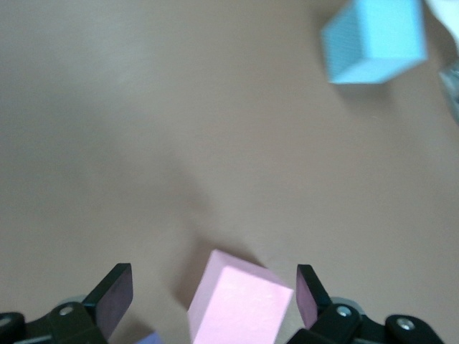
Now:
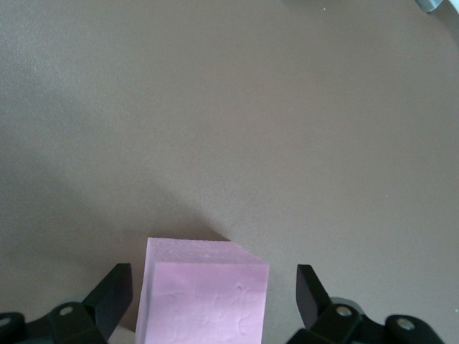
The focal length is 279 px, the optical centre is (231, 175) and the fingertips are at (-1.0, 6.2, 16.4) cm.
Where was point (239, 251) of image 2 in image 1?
[273, 276]
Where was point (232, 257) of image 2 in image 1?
[269, 278]
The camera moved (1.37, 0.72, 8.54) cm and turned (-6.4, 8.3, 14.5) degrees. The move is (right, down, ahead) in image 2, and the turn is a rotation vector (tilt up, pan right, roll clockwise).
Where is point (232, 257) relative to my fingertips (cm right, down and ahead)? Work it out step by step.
Match in image 1: (269, 278)
Lens distortion: small
Without the rotation = (269, 278) rotated by (6.4, -8.3, -14.5) degrees = (248, 236)
Parallax in y = 236 - 257 = -21 px
Pixels from centre = 236 - 175 = 61 px
Depth = (focal length × move down - pixels from centre × move ahead) / parallax = (279 × 0.72 - 61 × 8.54) / (-21) = (200.88 - 520.94) / (-21) = -320.06 / (-21) = 15.2 cm
Right of the camera = (x - centre x) × depth / focal length = (232 - 231) × 15.2 / 279 = 0.1 cm
Down from the camera = (y - centre y) × depth / focal length = (257 - 175) × 15.2 / 279 = 4.5 cm
Offset = (right, down, depth) - fingertips = (0.1, 4.5, 15.2) - (-1.0, 6.2, 16.4) = (1.1, -1.7, -1.2) cm
Between the fingers? maybe
